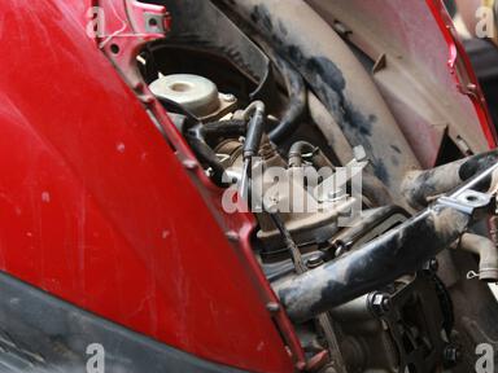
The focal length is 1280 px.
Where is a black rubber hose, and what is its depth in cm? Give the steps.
Position in the image: (293, 102)
Endpoints: (279, 144), (291, 65)
Size in the image = √((291 - 279)² + (144 - 65)²) = 80 px
Physical size ≈ 9.4 cm
Depth = focal length × physical size / size in the image = 1280 × 9.4 / 80 = 150.4 cm
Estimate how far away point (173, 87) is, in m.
1.414
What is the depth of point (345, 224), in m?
1.325
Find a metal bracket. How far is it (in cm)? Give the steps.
Position in the image: (468, 201)
Endpoints: (438, 201), (493, 201)
Size in the image = 493 - 438 = 55 px
Physical size ≈ 4.8 cm
Depth = focal length × physical size / size in the image = 1280 × 4.8 / 55 = 111.7 cm
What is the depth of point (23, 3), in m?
1.159
